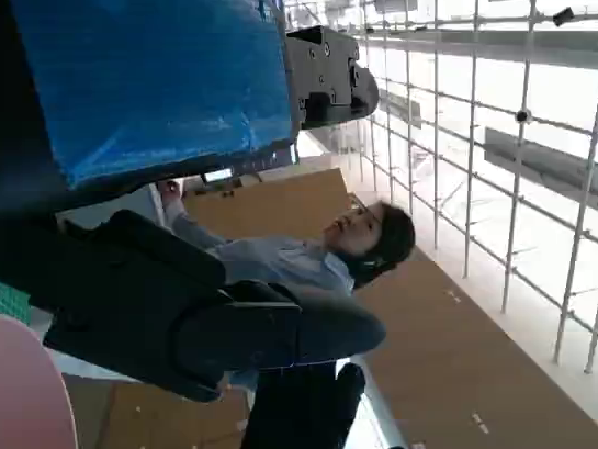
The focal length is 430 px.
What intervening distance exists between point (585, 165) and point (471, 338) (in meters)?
1.29

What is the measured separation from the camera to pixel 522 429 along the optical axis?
2.26 m

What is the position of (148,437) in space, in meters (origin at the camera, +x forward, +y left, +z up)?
(2.356, 0.831, -1.178)

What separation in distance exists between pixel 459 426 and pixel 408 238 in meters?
1.66

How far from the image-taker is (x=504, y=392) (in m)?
2.46

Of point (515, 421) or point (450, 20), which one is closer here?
point (515, 421)

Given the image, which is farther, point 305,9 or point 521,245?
point 305,9

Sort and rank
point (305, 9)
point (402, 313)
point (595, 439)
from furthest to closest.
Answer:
point (305, 9) → point (402, 313) → point (595, 439)

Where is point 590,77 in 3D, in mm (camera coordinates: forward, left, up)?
(2428, -1665, 839)

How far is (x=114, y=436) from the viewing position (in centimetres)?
237.4

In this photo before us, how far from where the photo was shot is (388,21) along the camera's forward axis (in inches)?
175.94

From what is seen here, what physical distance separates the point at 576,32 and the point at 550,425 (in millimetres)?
2191

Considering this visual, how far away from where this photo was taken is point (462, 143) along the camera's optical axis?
3.78m

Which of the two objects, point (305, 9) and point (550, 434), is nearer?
point (550, 434)

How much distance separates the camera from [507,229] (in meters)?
3.43

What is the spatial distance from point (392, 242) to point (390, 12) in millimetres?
3999

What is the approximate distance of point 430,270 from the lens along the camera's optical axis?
11.416 feet

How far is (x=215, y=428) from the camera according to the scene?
7.817ft

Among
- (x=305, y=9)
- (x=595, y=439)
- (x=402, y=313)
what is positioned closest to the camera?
(x=595, y=439)

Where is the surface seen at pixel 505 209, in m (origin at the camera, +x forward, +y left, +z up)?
(3.409, -1.646, 0.123)

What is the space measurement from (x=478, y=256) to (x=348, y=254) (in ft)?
9.67

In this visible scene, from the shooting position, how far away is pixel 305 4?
456.8 cm

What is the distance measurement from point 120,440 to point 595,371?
281.4 cm
